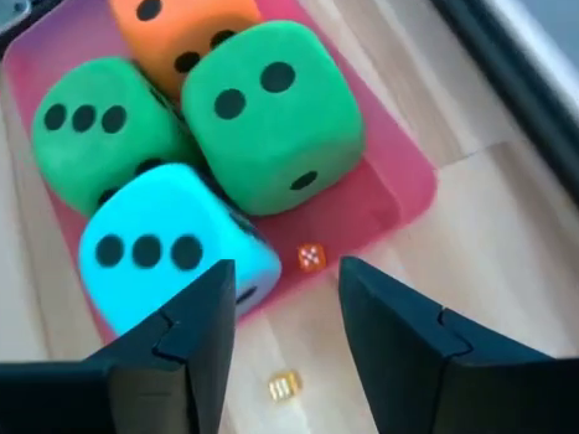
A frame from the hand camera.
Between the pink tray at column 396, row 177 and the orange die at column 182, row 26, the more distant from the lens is the pink tray.
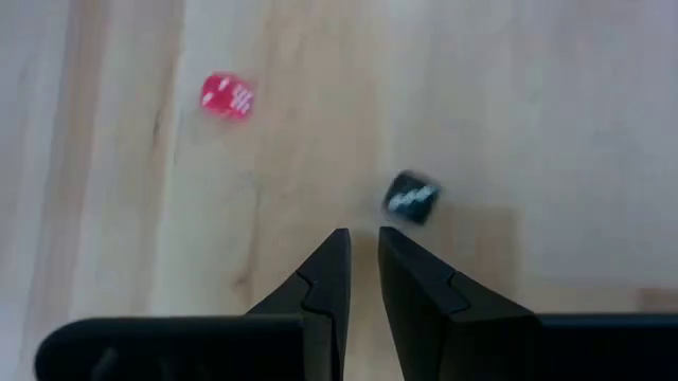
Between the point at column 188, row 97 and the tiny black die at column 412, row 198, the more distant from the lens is the point at column 188, row 97.
